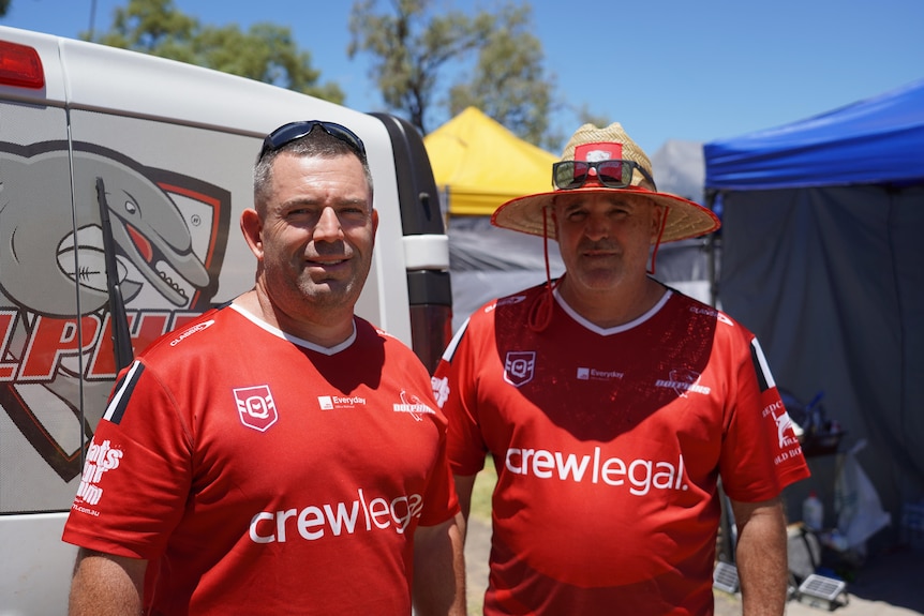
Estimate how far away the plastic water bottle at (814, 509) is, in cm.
514.5
